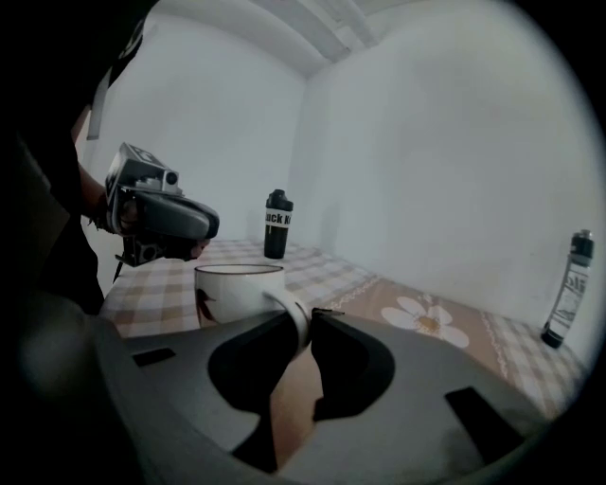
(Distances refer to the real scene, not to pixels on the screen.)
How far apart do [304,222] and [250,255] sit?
321 mm

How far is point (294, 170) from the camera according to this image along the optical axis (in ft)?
2.39

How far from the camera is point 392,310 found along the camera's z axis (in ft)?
0.78

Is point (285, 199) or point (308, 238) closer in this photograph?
point (285, 199)

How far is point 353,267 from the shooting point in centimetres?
45.8

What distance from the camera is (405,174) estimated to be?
35.9 centimetres

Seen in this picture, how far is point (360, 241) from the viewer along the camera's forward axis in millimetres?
479

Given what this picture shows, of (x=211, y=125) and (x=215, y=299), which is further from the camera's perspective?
(x=211, y=125)

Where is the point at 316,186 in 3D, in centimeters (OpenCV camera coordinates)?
(5.7, -24.4, 62.1)

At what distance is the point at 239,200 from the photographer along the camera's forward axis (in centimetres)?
63.5

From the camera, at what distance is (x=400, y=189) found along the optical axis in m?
0.38

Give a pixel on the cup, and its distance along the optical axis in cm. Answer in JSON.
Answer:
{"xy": [237, 290], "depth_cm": 9.0}

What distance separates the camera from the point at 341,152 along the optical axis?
52.1cm

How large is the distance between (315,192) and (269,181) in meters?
0.27

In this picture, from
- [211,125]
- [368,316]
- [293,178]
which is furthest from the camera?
[293,178]

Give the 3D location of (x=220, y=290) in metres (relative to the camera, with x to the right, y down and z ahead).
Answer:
(-0.058, 0.035, 0.088)

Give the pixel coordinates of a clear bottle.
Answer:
(566, 290)

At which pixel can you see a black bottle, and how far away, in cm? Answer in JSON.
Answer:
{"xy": [276, 224], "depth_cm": 42.4}

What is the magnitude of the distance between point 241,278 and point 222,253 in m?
0.39

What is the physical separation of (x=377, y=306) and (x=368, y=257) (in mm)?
232
